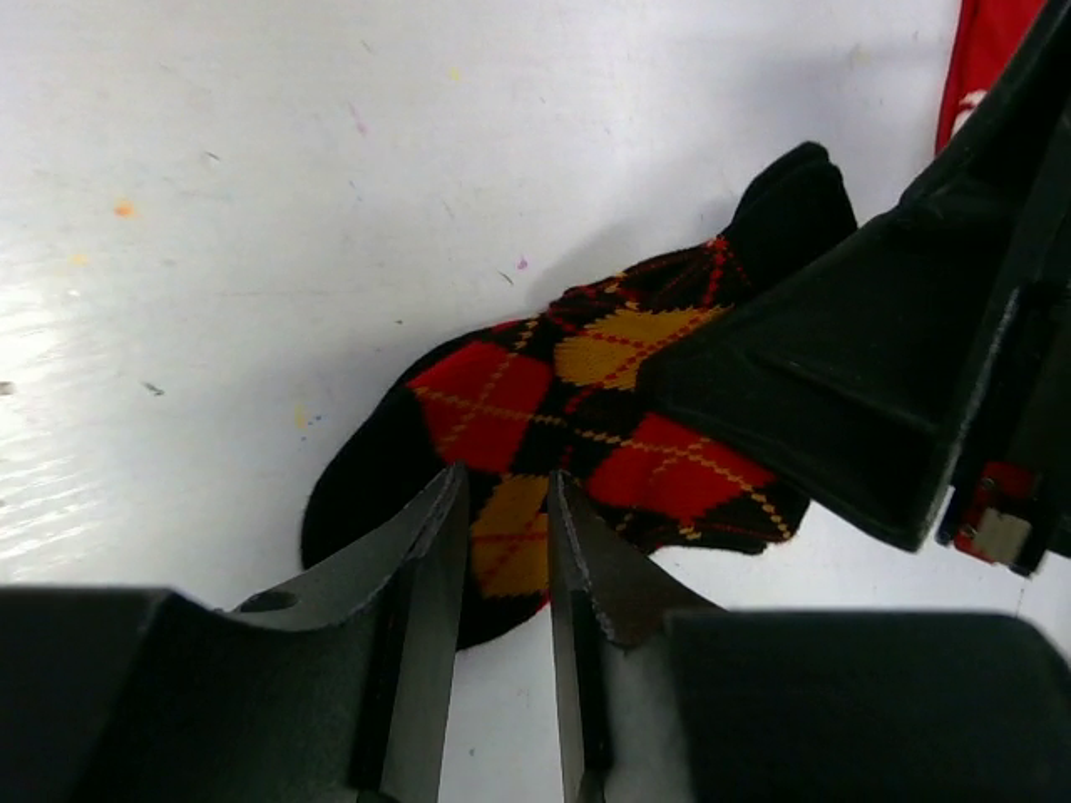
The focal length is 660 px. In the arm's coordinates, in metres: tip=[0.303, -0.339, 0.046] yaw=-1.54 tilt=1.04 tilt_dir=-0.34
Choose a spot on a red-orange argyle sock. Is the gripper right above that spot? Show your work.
Red-orange argyle sock: at (519, 400)
Spot straight below the gripper: (482, 480)
Offset right in the picture ≈ 0.010 m
Offset up in the picture ≈ 0.020 m
Picture right, in the arm's axes = (cos(yaw), sin(yaw)) = (cos(-1.54), sin(-1.54)) = (0.031, -1.000)
Picture up, in the arm's axes = (-sin(yaw), cos(yaw)) = (1.000, 0.031)
Move = offset right * picture right + offset up * picture up = 0.010 * (0.031, -1.000) + 0.020 * (1.000, 0.031) = (0.020, -0.009) m
Goal = tip + move = (0.303, -0.339) + (0.020, -0.009) = (0.323, -0.348) m
Length of the move = sqrt(0.020^2 + (-0.009)^2) = 0.022 m
Lined up (within 0.02 m)? 0.022 >= 0.02, so no
